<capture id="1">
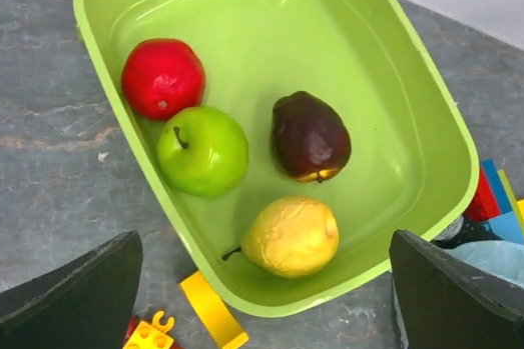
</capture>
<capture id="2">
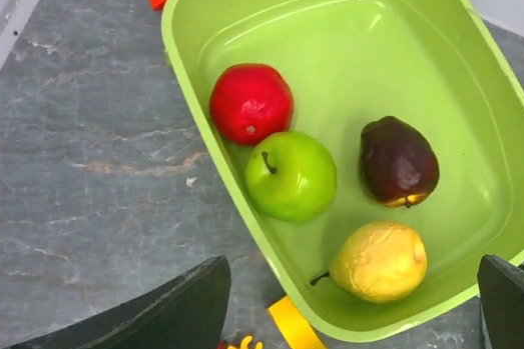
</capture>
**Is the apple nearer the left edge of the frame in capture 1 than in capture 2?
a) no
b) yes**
b

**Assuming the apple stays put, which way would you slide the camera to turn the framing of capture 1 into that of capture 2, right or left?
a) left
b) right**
a

